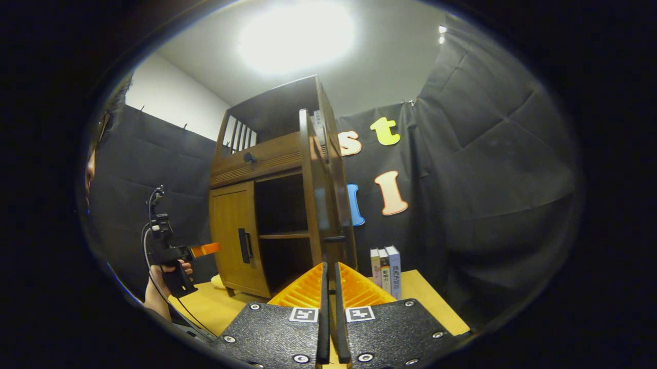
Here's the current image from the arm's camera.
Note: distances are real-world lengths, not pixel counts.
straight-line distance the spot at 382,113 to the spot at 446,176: 80 centimeters
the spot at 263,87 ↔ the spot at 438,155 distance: 241 centimeters
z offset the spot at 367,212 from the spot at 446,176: 31 centimeters
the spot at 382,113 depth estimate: 116 centimeters
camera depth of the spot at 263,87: 183 centimeters
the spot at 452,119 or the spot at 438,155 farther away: The spot at 438,155
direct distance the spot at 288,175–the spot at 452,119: 85 centimeters
